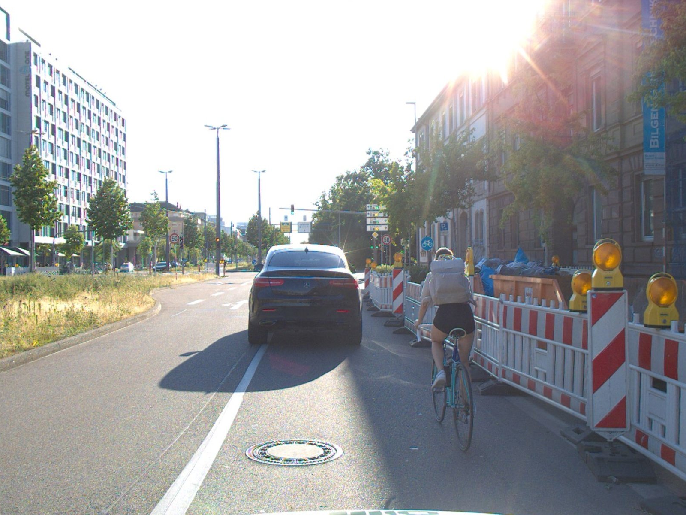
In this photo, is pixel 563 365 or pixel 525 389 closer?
pixel 563 365

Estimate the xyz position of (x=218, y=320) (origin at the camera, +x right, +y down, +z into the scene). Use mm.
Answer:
(-2991, 1446, 16614)

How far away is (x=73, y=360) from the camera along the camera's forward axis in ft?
33.0

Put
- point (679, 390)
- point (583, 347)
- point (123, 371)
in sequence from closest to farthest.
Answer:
point (679, 390)
point (583, 347)
point (123, 371)

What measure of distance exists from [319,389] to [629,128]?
16627 mm

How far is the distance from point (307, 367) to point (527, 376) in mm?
3369

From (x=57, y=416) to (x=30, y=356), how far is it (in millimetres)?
3752

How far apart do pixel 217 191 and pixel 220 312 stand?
4104cm

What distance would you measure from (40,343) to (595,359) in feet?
28.3

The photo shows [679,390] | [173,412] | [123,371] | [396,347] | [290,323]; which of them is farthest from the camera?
[396,347]

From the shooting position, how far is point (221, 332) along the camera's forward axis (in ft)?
45.6

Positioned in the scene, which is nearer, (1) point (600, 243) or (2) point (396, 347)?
(2) point (396, 347)

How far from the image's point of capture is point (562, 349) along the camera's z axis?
6.72 metres

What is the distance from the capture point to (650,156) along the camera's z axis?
15.7m

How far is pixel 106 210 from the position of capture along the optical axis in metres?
35.7

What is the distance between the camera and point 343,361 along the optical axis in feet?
34.5

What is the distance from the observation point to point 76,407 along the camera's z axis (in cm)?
704

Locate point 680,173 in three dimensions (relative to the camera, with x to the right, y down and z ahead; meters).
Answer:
(9.01, -2.14, 18.40)

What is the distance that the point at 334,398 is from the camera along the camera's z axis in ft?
25.3

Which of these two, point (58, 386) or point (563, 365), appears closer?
point (563, 365)

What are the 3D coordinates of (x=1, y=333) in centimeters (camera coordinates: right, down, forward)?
(-562, 119, 1142)

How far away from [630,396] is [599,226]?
19858mm

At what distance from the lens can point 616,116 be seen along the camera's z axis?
70.7 feet
